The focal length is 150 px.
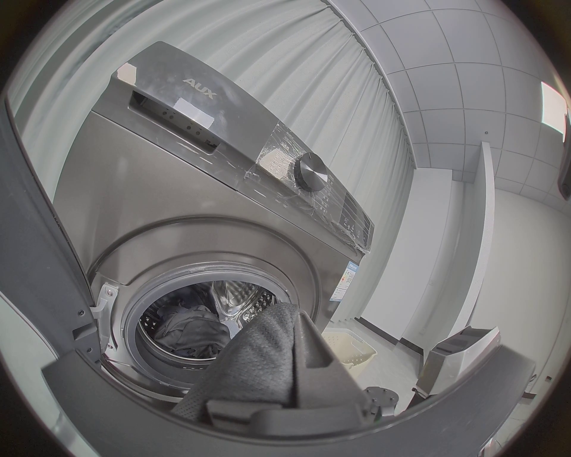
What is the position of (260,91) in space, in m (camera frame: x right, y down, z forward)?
(-0.128, -0.703, 0.635)

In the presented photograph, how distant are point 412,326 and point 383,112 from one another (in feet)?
9.212

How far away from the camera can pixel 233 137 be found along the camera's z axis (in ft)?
0.507

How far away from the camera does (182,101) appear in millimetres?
115

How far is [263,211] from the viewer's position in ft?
0.674

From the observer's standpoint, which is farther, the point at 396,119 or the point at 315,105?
the point at 396,119

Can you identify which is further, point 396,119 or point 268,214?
point 396,119

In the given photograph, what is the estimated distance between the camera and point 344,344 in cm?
77.5

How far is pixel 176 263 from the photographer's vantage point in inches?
6.58

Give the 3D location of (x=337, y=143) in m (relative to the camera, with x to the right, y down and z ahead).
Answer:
(0.382, -0.613, 1.016)

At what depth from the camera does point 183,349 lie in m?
0.277

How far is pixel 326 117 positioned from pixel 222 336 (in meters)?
1.284

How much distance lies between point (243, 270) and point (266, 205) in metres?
0.099

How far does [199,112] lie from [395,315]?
8.809 feet

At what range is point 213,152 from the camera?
0.504ft

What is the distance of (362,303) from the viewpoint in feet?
6.416

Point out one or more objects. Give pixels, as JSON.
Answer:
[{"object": "open door", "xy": [28, 238]}]

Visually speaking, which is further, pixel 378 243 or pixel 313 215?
pixel 378 243
